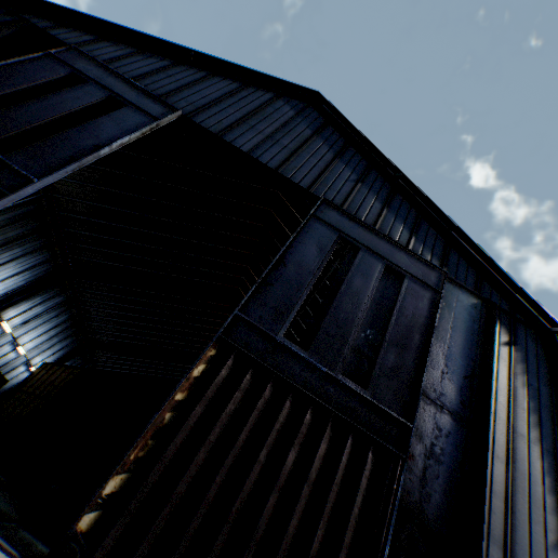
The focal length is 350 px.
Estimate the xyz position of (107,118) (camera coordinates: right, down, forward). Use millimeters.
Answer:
(-5188, -4872, 10337)

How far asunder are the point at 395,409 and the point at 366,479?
167cm

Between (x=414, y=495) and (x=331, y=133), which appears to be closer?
(x=414, y=495)

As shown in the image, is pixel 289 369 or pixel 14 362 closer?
pixel 289 369

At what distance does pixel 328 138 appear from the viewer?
14046 millimetres

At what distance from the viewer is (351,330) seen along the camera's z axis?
858 centimetres

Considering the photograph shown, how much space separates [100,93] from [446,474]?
14091mm

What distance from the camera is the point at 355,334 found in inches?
336

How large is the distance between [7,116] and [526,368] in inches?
626

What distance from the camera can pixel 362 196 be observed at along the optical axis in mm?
12429

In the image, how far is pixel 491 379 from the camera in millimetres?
9074

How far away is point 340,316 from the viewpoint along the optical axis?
8.72 meters

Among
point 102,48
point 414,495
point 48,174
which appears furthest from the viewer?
point 102,48

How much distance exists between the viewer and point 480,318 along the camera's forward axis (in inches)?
415

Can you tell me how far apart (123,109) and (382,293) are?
9783 millimetres

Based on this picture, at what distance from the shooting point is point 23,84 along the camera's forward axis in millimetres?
10028

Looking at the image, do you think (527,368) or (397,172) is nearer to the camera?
(527,368)

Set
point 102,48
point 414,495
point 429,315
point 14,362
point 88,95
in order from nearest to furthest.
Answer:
1. point 414,495
2. point 429,315
3. point 88,95
4. point 102,48
5. point 14,362

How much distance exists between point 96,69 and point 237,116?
16.2 ft

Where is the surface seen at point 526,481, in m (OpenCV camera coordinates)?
(5.51, 4.52, 7.88)

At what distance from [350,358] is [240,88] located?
12.0 meters

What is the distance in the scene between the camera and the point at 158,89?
12367 mm

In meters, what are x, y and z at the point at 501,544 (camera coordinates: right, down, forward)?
(4.35, 5.19, 6.92)
